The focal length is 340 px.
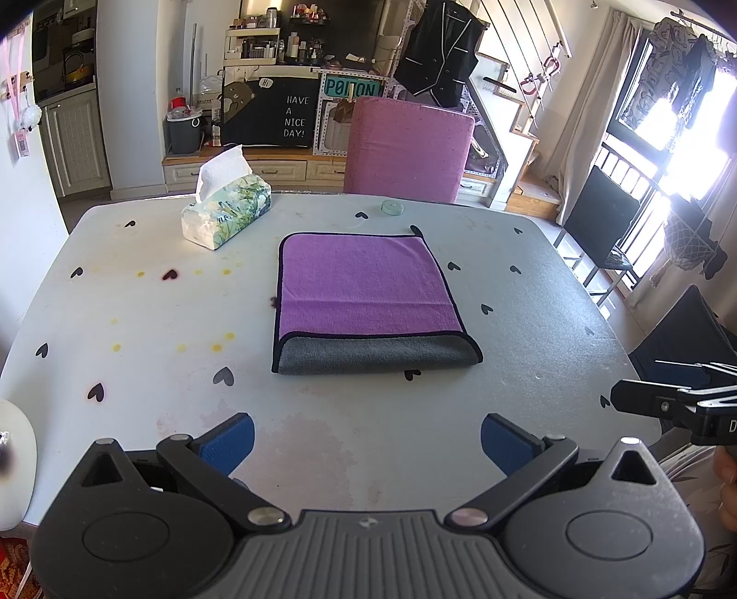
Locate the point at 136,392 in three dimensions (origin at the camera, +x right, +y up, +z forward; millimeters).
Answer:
(-296, -73, 364)

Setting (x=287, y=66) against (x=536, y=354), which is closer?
(x=536, y=354)

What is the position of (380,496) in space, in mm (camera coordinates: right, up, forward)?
(15, -178, 353)

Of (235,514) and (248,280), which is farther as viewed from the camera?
(248,280)

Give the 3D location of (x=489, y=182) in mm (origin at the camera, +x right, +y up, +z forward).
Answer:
(941, 1171, 2331)

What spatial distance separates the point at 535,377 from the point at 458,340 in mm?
146

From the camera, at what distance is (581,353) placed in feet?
1.831

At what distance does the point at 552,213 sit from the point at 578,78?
4.369 feet

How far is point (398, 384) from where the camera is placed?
0.451 meters

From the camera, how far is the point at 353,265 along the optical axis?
0.580m

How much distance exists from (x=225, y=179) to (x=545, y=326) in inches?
25.52

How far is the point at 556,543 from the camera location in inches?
1.87

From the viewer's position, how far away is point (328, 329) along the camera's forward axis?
0.481 meters

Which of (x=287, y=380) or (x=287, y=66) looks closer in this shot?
(x=287, y=380)

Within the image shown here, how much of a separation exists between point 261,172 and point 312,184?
1.164ft

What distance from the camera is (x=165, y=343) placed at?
0.420 metres

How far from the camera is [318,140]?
1.892m

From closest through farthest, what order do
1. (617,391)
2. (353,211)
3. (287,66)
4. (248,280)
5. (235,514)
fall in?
(235,514)
(617,391)
(248,280)
(353,211)
(287,66)

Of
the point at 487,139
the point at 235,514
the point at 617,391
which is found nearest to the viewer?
the point at 235,514

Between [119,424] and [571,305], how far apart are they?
82.8 cm

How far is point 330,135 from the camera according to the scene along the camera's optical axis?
6.129 feet

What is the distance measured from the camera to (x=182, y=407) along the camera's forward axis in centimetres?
37.0

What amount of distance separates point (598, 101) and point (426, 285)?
114.32 inches
